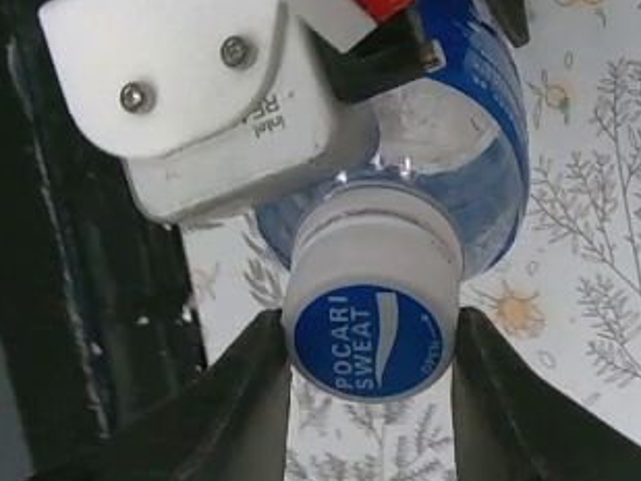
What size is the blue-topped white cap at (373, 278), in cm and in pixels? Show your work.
Actual span ≈ 3.7 cm
Edge pixels: (360, 398), (385, 184)
Span in the image = sqrt((385 - 360)^2 + (398 - 184)^2) = 215 px
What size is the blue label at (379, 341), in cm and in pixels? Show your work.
Actual span ≈ 2.4 cm
Edge pixels: (295, 341), (444, 341)
Span in the image = 444 - 295 = 149 px
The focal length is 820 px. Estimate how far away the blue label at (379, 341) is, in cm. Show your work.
Depth = focal length * actual span / span in the image = 820 * 2.4 / 149 = 13.2 cm
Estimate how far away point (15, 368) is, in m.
0.432
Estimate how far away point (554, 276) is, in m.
0.330
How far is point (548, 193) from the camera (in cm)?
32.4
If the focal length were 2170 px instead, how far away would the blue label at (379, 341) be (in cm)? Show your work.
Depth = focal length * actual span / span in the image = 2170 * 2.4 / 149 = 35.0 cm
